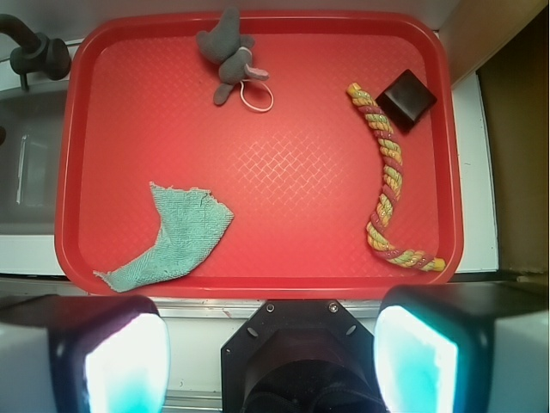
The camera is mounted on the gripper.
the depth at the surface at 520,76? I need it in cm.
Roughly 24.8 centimeters.
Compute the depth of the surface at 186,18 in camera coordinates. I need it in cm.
Roughly 29.5 centimeters.
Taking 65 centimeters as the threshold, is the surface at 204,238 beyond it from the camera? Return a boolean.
False
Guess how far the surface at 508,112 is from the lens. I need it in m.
Roughly 0.270 meters.
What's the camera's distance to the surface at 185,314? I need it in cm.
Roughly 28.1 centimeters.
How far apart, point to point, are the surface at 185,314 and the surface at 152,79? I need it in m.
Roughly 0.252 meters.
